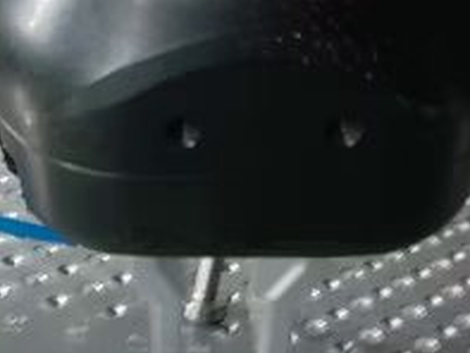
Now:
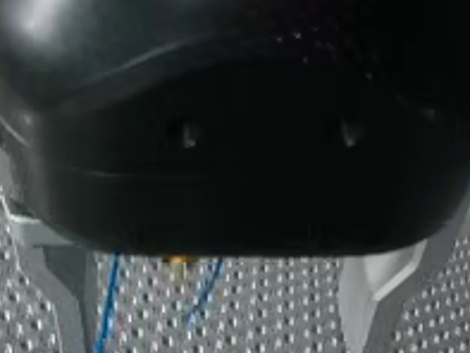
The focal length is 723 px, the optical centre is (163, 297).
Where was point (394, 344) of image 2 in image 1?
hidden
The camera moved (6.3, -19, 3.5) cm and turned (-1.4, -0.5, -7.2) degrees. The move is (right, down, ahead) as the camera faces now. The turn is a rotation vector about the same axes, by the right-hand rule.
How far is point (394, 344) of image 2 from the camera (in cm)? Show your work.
Same point in image 1: hidden, so can't triangulate
Depth: about 51.8 cm
